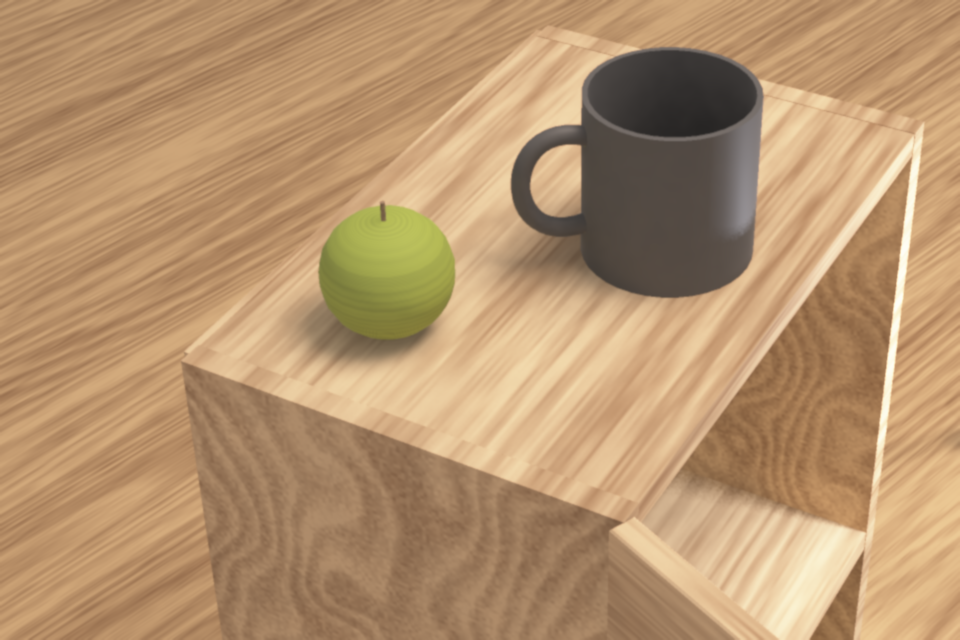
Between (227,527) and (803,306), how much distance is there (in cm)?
39.0

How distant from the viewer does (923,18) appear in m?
2.44

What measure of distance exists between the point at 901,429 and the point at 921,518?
0.388 ft

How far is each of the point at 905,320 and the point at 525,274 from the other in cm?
103.5

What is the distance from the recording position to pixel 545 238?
1.03m

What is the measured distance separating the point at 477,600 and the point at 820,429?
382 millimetres

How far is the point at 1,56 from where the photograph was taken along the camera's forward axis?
242.7 cm

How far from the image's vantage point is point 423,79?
235.8cm

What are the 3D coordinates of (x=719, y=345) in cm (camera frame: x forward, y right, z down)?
(96.1, 11.4, 1.2)

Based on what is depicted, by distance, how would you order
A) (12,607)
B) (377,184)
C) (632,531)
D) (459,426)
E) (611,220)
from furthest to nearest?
(12,607) → (377,184) → (611,220) → (459,426) → (632,531)

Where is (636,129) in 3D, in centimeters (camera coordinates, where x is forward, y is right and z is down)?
(102.9, 8.0, -9.7)

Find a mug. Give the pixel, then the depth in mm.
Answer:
(654, 185), 954 mm

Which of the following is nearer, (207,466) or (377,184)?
(207,466)

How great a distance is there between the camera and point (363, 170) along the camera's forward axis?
220.7 cm

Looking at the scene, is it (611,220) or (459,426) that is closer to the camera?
(459,426)

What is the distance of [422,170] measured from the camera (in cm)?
108.9

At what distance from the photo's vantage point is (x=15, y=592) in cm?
170.4

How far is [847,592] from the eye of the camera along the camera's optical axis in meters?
1.32
